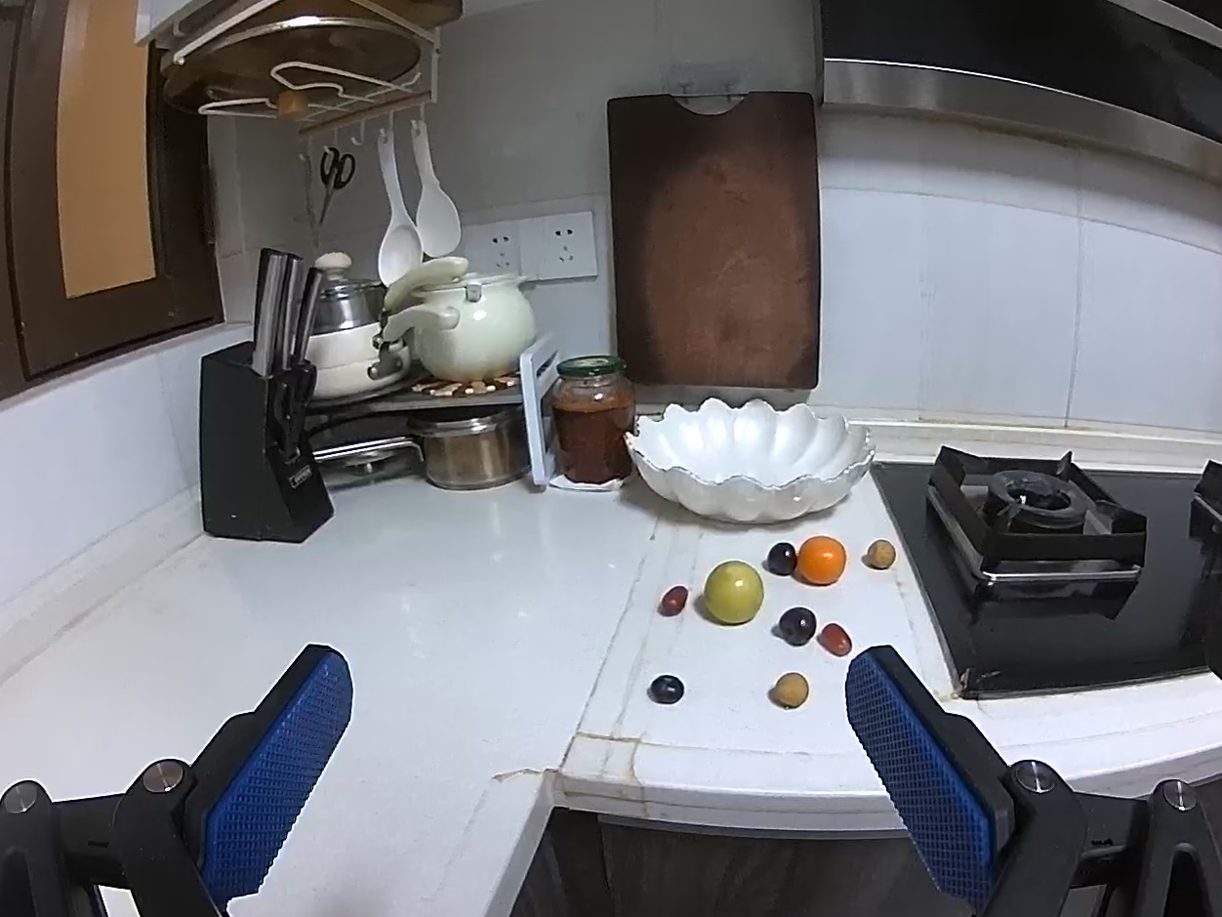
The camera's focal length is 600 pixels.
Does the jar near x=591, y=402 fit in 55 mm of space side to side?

no

